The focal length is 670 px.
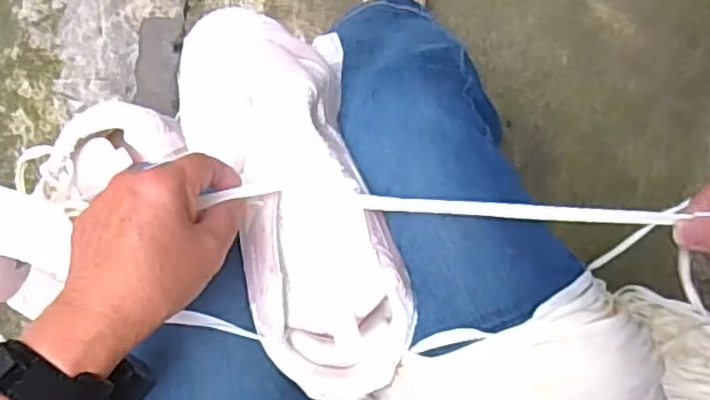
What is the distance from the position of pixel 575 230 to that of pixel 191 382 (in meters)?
0.592

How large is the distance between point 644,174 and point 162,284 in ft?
2.442

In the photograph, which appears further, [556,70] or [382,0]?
[556,70]

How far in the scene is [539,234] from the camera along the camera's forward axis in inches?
16.87

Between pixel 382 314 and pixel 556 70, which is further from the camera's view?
pixel 556 70

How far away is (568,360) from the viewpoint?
393mm

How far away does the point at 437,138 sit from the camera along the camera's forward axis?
1.428 ft

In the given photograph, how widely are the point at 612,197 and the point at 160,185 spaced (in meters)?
0.703

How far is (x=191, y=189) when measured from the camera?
13.58 inches

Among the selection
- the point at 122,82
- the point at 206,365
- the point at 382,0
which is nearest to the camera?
the point at 206,365

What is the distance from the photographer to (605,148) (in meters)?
0.890

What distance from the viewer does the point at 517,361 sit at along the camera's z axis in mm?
391

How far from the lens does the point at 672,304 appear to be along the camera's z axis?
2.823ft

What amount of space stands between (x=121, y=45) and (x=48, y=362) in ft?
2.215

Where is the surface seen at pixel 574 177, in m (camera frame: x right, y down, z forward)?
(0.289, -0.029, 0.887)

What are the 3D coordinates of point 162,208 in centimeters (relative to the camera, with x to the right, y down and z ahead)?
(-9.4, 0.4, 32.7)

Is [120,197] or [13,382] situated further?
[120,197]

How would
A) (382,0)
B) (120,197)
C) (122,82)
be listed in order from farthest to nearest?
1. (122,82)
2. (382,0)
3. (120,197)

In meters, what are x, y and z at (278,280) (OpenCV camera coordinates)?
(-0.047, 0.049, 0.406)

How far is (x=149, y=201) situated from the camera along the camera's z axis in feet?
1.069

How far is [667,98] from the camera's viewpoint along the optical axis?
905mm

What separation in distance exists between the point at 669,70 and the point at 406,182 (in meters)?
0.636

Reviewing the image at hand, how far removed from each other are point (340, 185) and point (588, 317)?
17.2cm
